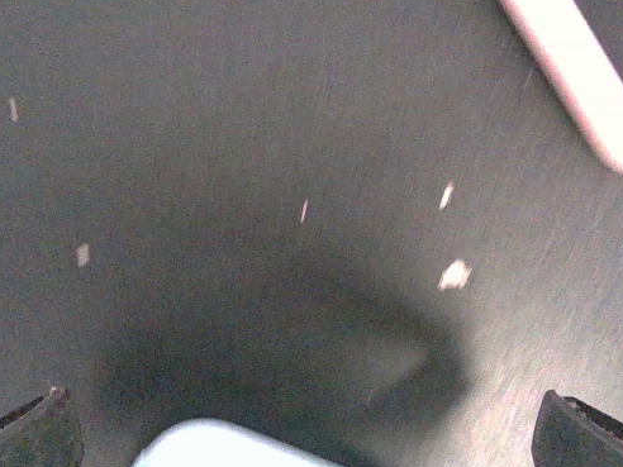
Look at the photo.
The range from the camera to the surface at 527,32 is 103 mm.
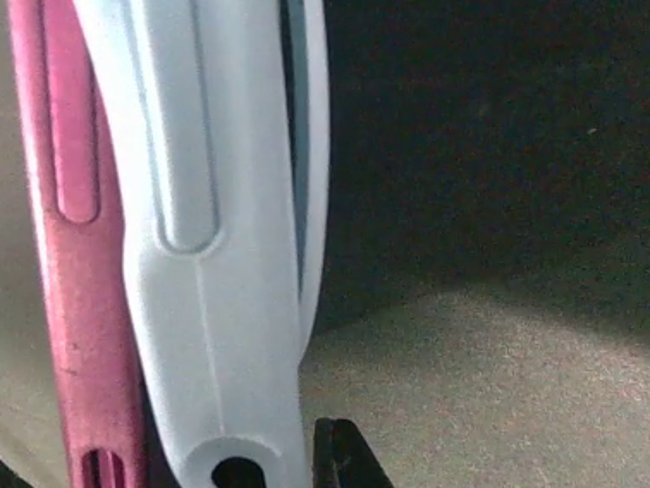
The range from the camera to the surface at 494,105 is 94 mm.
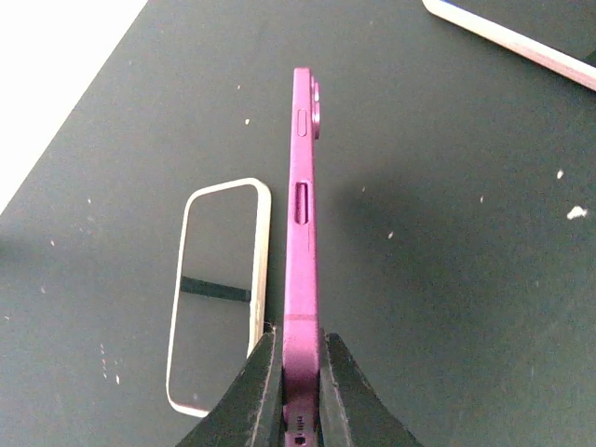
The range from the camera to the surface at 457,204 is 175 mm.
